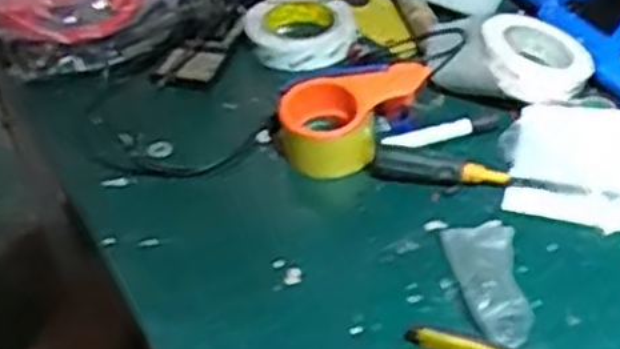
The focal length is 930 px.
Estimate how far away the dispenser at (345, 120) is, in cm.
92.1
